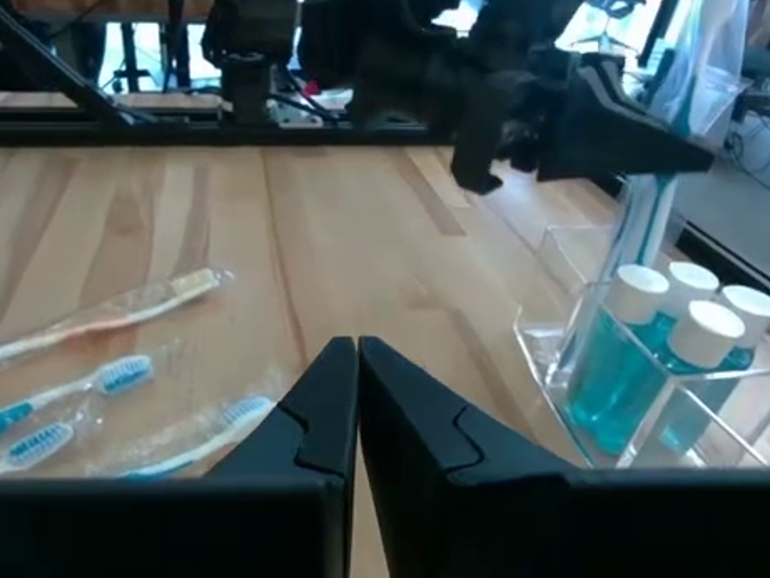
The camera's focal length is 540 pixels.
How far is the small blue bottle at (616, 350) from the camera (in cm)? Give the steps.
Physical span ≈ 3.4 cm
Edges: (585, 336), (646, 364)
Apparent span = √((646 − 585)² + (364 − 336)²) = 67 px
Distance = focal length × physical span / apparent span = 540 × 3.4 / 67 = 27.4 cm
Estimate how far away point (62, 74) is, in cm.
53.2
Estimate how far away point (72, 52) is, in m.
1.461
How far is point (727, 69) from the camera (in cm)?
24.1
